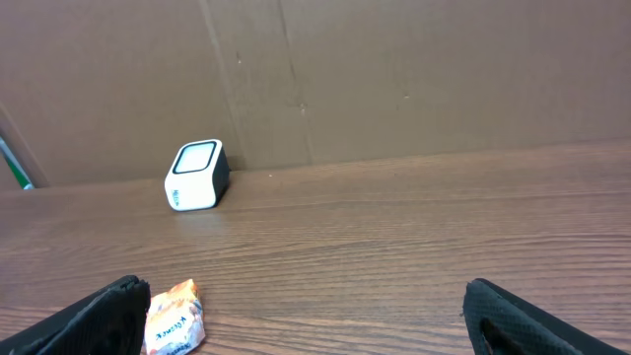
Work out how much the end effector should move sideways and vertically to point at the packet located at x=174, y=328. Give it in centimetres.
Left: 13.0 centimetres, down: 18.0 centimetres.

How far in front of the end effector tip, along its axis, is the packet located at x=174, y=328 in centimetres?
Approx. 13.6 centimetres.

